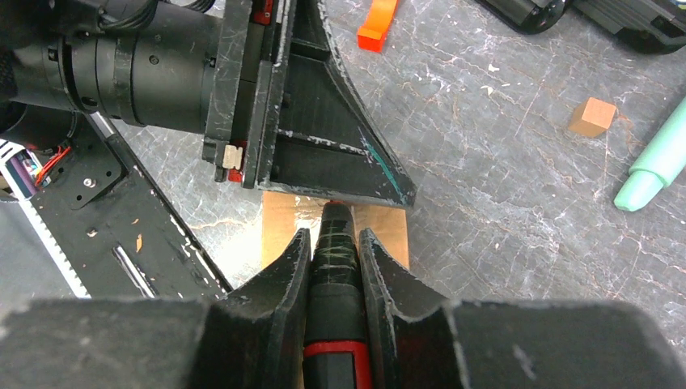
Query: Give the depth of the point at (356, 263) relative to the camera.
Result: roughly 5.0in
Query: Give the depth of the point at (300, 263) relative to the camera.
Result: roughly 4.1in
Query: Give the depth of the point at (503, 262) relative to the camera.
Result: roughly 13.0in
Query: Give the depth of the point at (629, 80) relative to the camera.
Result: roughly 13.7in
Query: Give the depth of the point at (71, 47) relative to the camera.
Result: roughly 5.3in
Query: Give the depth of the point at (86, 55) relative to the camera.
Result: roughly 5.4in
